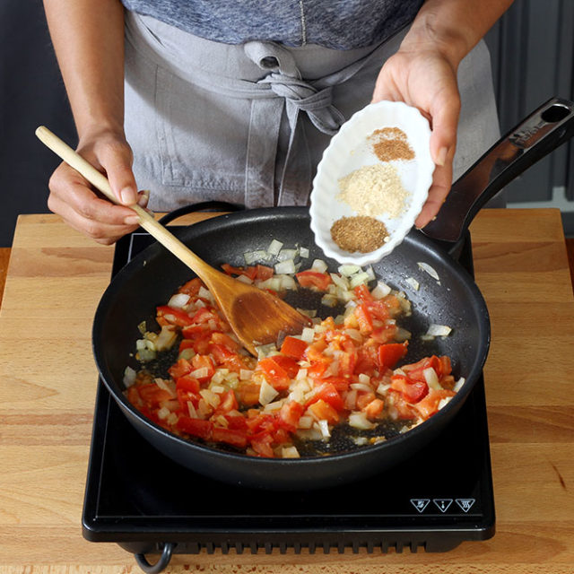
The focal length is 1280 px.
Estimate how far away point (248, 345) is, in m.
0.909
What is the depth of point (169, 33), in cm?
101.4
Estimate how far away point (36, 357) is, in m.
0.953
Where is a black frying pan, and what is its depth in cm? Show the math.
Position in the image: (395, 271)
Edge pixels: (122, 407), (570, 134)
Size in the image = √((570 − 122)² + (407 − 134)²) = 525 px
True size ≈ 37.0 cm
Depth = focal length × true size / size in the image = 1280 × 37.0 / 525 = 90.2 cm
